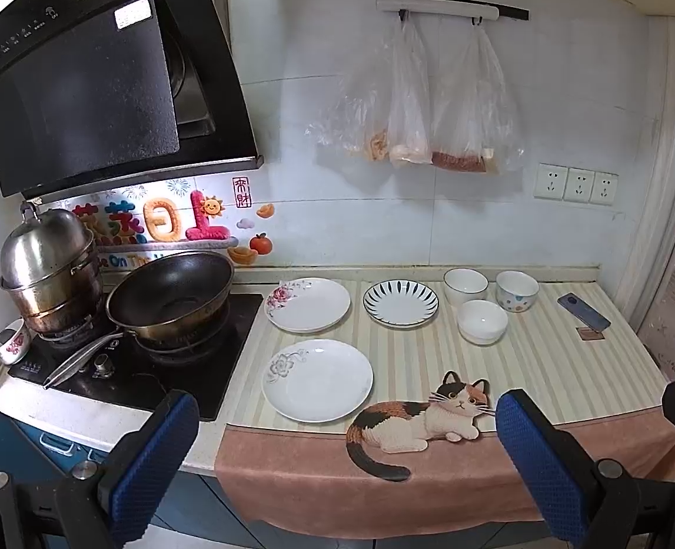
1. depth of the pink-flowered plate at [309, 305]
Use metres. No need to be exact.
approx. 0.87m
2. What's the distance from my viewpoint to pixel [272, 367], in metres? No need to be exact.
approx. 0.68m
3. Relative to the camera, is the striped-rim plate at [401, 302] nearer than the round white grey-flowered plate at [318, 380]? Write 1 for yes and 0 for no.
0
4. I need to know which of pixel [263, 359] and pixel [333, 512] is farther from the camera.
pixel [263, 359]
5. If I'm looking through this camera, how far away is pixel [218, 512], in metres? No need to be exact.
approx. 0.68m
6. what is distance of pixel [219, 288] to the camera
Use metres. No need to be exact.
approx. 0.75m
7. Which of pixel [443, 193] and pixel [462, 493] is at the front, depth-wise?
pixel [462, 493]
